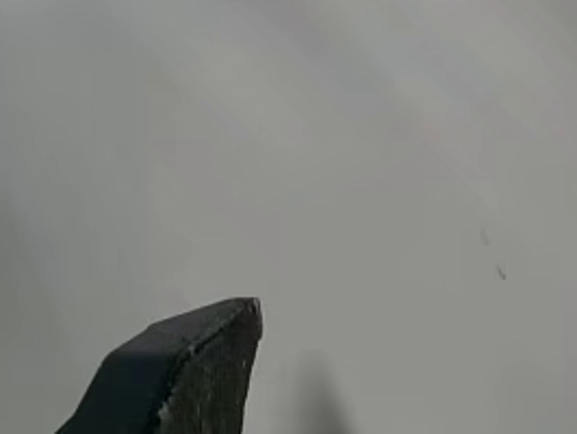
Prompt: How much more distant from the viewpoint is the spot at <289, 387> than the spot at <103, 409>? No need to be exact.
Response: 48 millimeters.

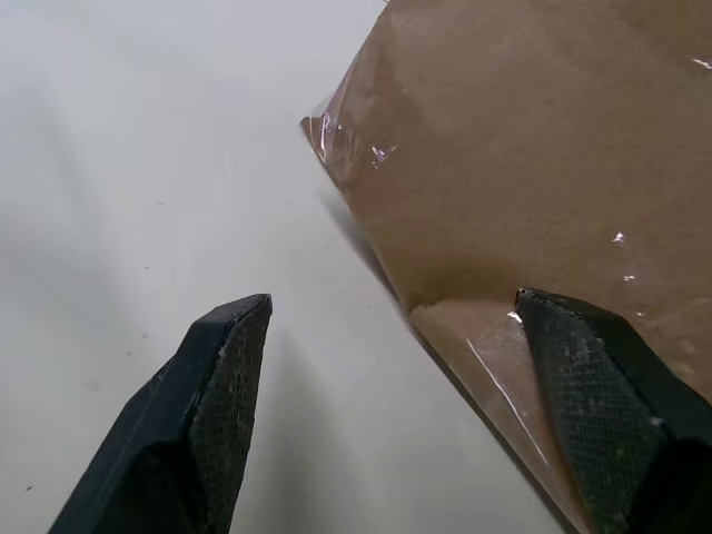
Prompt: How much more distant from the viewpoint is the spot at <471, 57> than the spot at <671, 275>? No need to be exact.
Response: 21 millimeters.

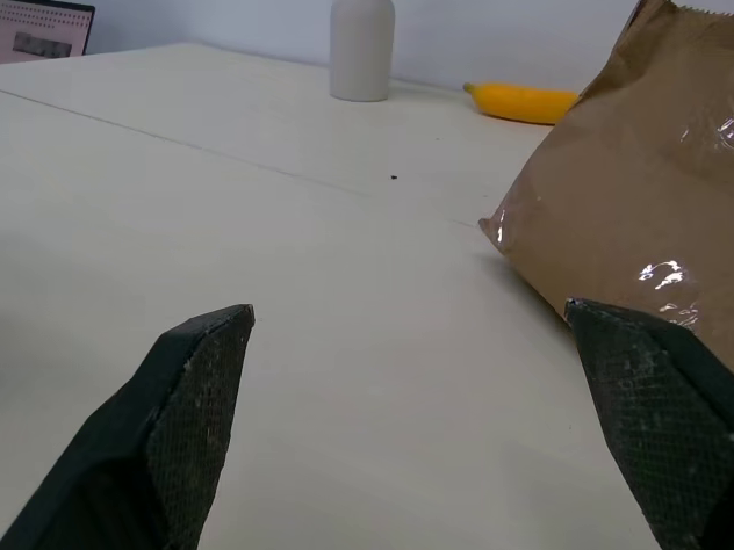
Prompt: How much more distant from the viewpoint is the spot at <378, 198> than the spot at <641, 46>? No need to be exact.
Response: 117 millimeters.

